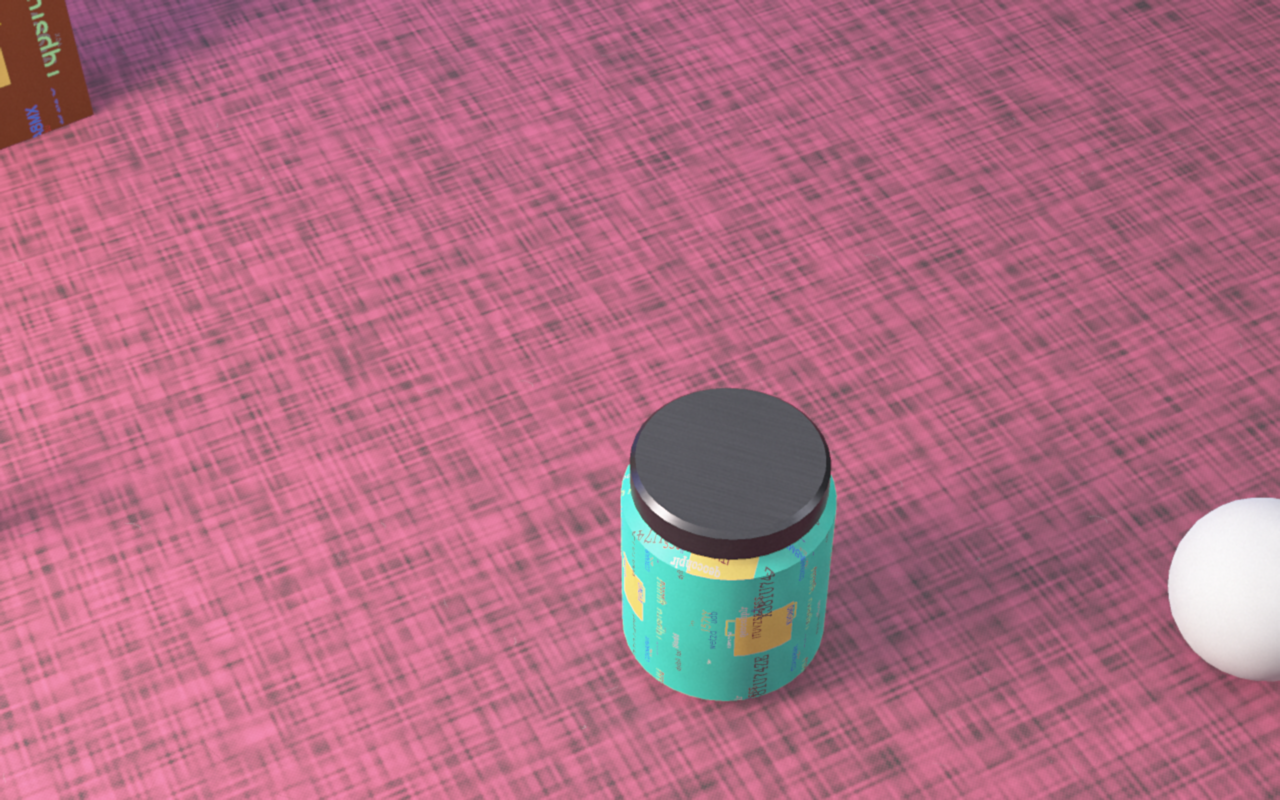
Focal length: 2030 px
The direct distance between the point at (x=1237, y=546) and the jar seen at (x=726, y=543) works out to 18.6 centimetres.
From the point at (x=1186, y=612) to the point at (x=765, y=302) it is 24.6 centimetres.
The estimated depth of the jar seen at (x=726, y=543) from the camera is 68.1 centimetres.
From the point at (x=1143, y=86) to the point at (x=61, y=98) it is 52.2 centimetres.
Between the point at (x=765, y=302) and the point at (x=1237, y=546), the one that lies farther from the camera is the point at (x=765, y=302).
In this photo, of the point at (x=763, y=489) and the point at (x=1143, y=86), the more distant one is the point at (x=1143, y=86).
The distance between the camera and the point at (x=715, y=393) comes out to 72.2 centimetres.
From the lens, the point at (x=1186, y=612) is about 73.2 centimetres away.
